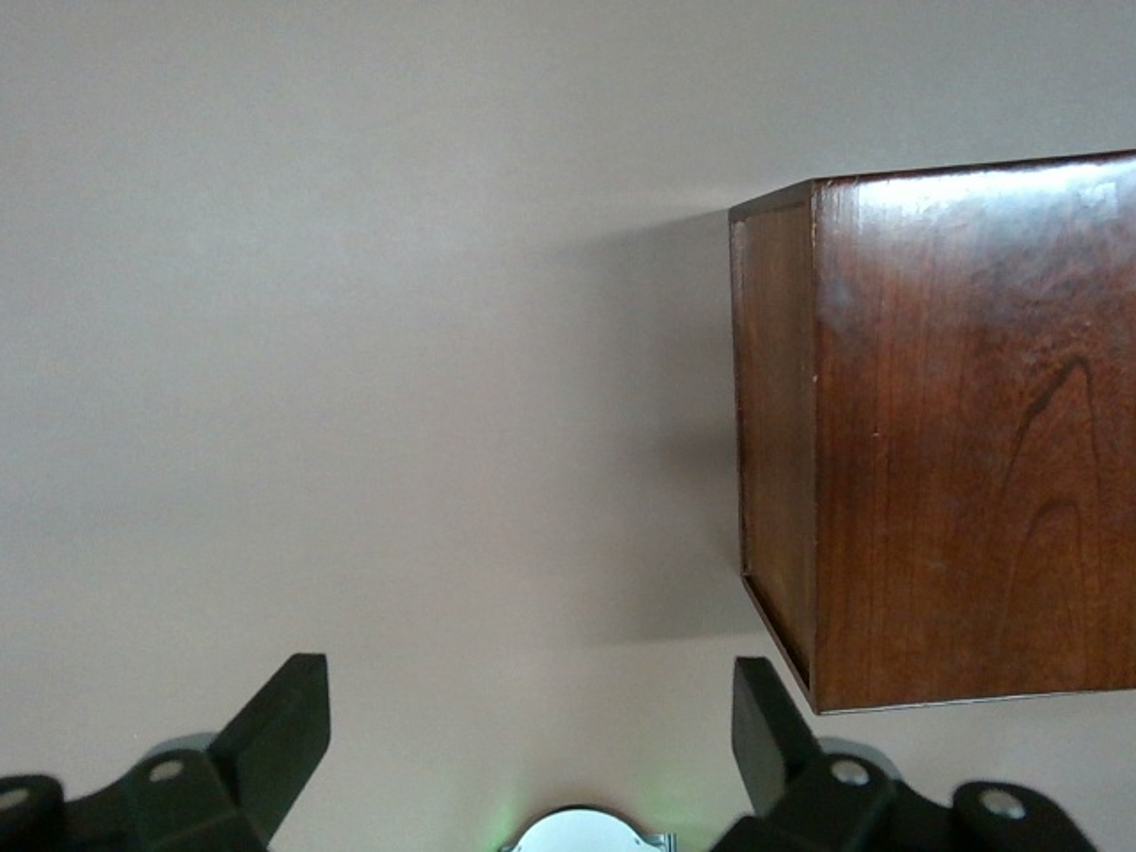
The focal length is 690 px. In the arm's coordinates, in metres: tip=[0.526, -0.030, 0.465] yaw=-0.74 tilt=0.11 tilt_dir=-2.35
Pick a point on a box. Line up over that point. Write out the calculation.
Box: pixel (957, 428)
Where the gripper would land: (564, 398)
Error right in the picture: about 0.246 m
Error up in the picture: about 0.009 m (measured parallel to the ground, though from here the point appears below the landing spot)
Picture right, in the arm's axes = (cos(yaw), sin(yaw)) = (cos(-0.74), sin(-0.74)) = (0.738, -0.674)
Picture up, in the arm's axes = (-sin(yaw), cos(yaw)) = (0.674, 0.738)
Move = error right * picture right + error up * picture up = 0.246 * (0.738, -0.674) + 0.009 * (0.674, 0.738) = (0.188, -0.159) m
New position = tip + move = (0.526, -0.030) + (0.188, -0.159) = (0.714, -0.189) m
Length of the move = sqrt(0.188^2 + (-0.159)^2) = 0.246 m
Lined up before the move (within 0.02 m)? 0.246 >= 0.02, so no
